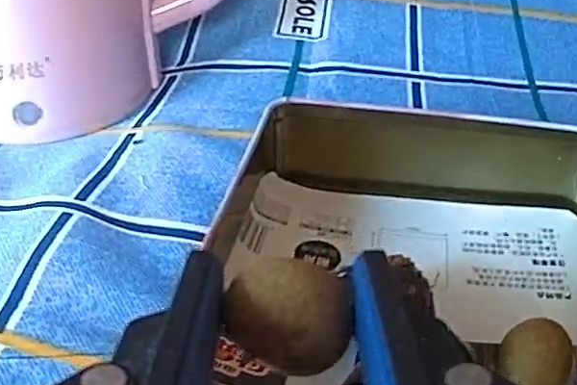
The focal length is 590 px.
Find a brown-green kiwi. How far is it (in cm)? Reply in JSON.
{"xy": [284, 311], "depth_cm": 10.8}
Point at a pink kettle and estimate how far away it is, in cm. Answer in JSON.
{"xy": [49, 20], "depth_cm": 28.5}
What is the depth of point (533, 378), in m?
0.152
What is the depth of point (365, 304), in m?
0.100
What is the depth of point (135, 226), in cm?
24.4
